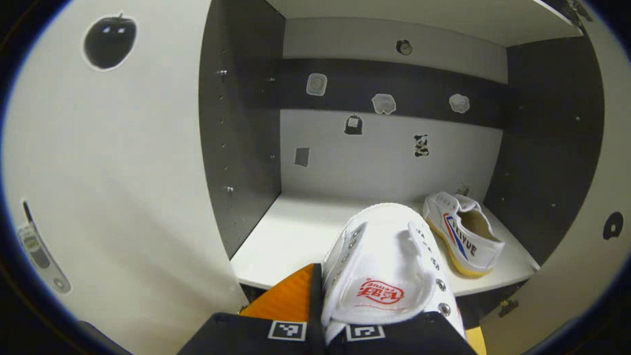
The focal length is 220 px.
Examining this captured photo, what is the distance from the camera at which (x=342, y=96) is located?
1.273 feet

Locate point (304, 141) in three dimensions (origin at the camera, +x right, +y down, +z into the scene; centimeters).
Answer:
(-2.3, -8.3, 44.7)

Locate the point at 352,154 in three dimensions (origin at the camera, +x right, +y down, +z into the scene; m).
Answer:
(0.075, -0.053, 0.438)

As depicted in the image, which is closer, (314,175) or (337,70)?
(337,70)

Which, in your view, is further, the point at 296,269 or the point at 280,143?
the point at 280,143

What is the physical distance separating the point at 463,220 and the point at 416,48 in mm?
357

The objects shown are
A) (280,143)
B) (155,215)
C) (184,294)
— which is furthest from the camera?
(280,143)

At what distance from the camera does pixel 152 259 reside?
121 millimetres

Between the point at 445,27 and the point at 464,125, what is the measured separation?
0.771 ft

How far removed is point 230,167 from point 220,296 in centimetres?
18.8

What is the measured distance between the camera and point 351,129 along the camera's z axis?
0.415 meters

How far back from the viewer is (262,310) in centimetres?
8.7

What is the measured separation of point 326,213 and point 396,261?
0.308 meters

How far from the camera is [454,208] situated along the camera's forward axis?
287mm

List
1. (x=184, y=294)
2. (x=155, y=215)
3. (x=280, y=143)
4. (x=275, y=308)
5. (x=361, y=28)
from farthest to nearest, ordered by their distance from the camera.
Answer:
1. (x=280, y=143)
2. (x=361, y=28)
3. (x=184, y=294)
4. (x=155, y=215)
5. (x=275, y=308)

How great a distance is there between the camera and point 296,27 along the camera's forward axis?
33.7 cm

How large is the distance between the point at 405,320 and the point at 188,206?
0.601 ft

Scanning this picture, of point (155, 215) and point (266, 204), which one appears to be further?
point (266, 204)

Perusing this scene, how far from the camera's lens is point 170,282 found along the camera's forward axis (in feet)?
0.449

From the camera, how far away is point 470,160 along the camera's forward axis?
385 millimetres

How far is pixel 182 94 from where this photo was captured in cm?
13.8

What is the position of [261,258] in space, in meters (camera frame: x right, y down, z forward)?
(-0.079, 0.135, 0.292)

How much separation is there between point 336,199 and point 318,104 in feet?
0.757
